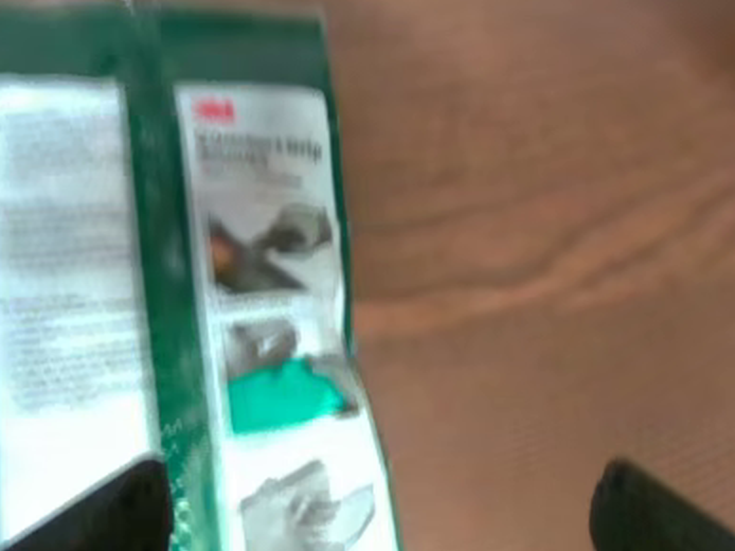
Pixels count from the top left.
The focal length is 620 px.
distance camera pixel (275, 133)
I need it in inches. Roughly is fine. 9 inches
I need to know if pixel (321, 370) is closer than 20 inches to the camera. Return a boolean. True
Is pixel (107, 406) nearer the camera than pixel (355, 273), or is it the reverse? Pixel (107, 406)
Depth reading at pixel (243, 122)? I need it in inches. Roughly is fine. 9 inches
